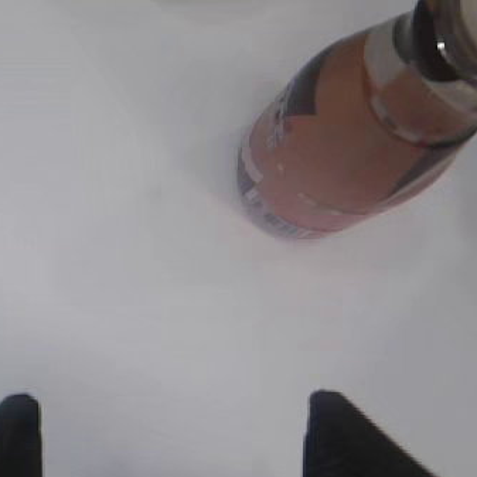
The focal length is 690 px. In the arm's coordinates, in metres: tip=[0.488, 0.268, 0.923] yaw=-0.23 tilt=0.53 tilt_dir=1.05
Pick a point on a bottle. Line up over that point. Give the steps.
Bottle: at (375, 113)
Going straight down, the gripper lands at: (101, 396)
Offset right in the picture ≈ 0.063 m
Offset up in the picture ≈ 0.081 m
Picture right, in the arm's axes = (cos(yaw), sin(yaw)) = (cos(-0.23), sin(-0.23)) = (0.974, -0.228)
Picture up, in the arm's axes = (-sin(yaw), cos(yaw)) = (0.228, 0.974)
Move = offset right · picture right + offset up · picture up = 0.063 · (0.974, -0.228) + 0.081 · (0.228, 0.974) = (0.080, 0.065) m
Goal = tip + move = (0.488, 0.268) + (0.080, 0.065) = (0.568, 0.333) m
Length of the move = √(0.080² + 0.065²) = 0.103 m
Lined up before the move (within 0.02 m)? 0.103 ≥ 0.02, so no
